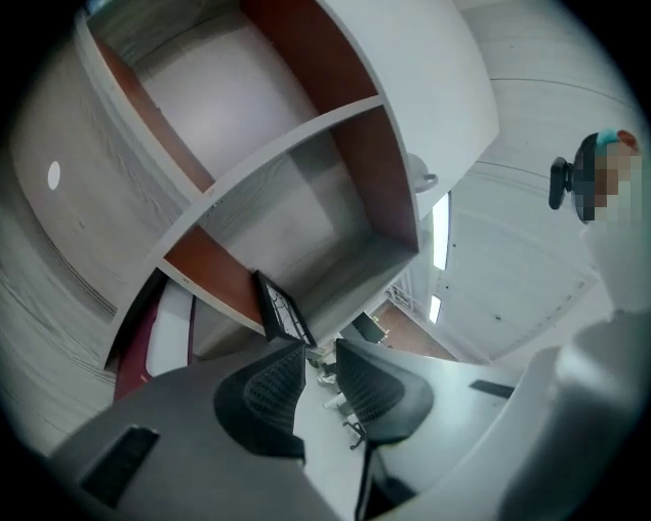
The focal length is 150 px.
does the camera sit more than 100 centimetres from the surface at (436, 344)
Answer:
yes
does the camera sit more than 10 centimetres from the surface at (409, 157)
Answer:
yes
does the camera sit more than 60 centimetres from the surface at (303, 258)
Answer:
no
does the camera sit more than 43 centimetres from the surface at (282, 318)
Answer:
no
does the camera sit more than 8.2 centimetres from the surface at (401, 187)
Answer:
yes
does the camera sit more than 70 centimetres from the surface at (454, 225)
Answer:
yes
